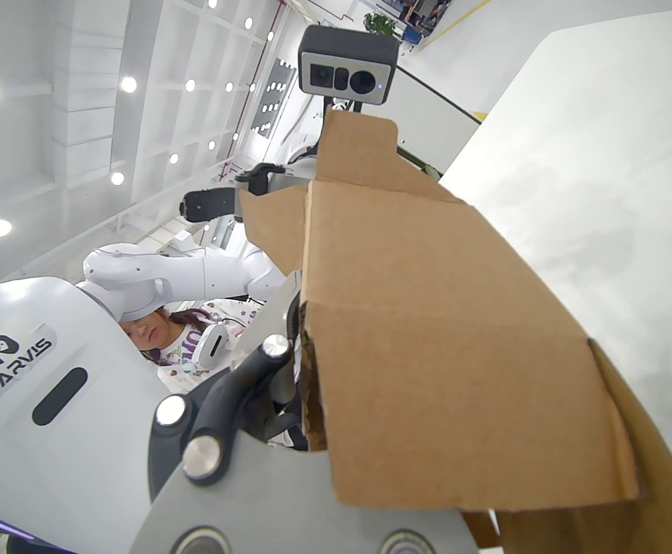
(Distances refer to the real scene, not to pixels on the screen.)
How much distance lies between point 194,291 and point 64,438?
0.912 ft

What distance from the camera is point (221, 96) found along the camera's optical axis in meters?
4.99

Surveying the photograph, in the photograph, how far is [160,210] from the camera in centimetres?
494.8

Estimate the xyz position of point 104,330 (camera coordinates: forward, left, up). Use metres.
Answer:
(0.341, 0.310, -0.072)

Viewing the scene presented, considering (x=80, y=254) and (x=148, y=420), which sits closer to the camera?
(x=148, y=420)

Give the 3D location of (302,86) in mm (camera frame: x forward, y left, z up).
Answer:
(194, 25, 144)

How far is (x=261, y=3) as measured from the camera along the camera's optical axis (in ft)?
14.75

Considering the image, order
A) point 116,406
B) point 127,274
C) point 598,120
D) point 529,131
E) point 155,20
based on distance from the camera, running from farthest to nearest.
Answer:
point 155,20, point 127,274, point 529,131, point 116,406, point 598,120

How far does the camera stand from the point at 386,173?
0.421 feet

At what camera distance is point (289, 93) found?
532.4cm

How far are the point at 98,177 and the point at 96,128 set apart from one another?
2.307ft

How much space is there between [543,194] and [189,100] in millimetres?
5770

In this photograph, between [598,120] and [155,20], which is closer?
[598,120]

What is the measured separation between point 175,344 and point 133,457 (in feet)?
1.93

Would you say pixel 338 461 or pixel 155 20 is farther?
pixel 155 20

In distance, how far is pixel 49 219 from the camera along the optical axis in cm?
328.6

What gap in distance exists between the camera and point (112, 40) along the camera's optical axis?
9.674 feet

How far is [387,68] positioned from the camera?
17.2 centimetres

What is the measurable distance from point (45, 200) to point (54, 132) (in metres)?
0.89

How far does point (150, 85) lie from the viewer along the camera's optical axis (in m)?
3.55

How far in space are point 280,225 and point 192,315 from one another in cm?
89.5

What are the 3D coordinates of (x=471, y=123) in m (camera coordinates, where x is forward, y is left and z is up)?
(1.162, -0.598, 0.676)

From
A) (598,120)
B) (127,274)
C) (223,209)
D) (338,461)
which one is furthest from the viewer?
(127,274)
